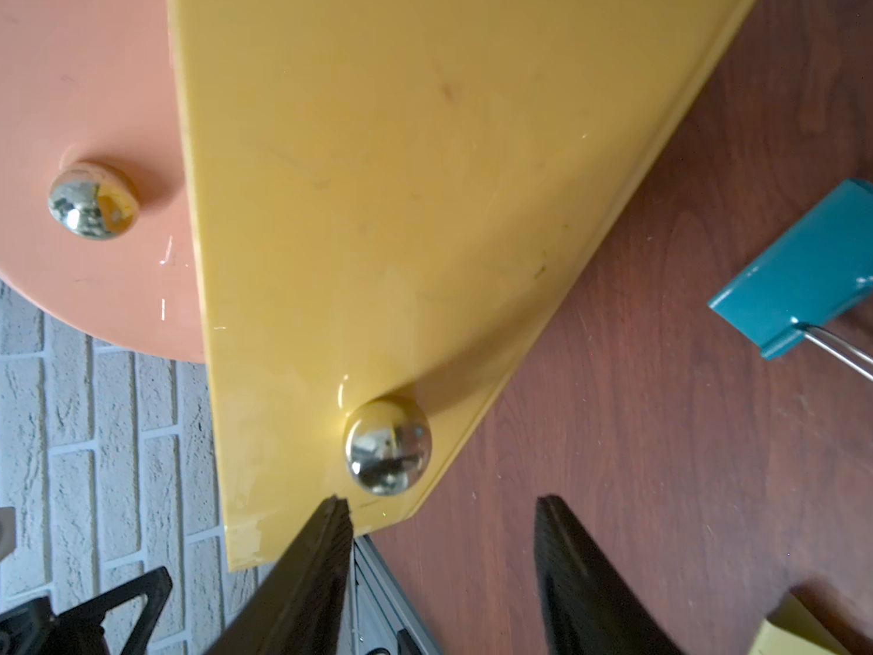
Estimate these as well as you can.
Find the peach drawer and give the pixel. Answer: (x=53, y=105)
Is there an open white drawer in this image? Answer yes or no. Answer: No
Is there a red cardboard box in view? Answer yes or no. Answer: No
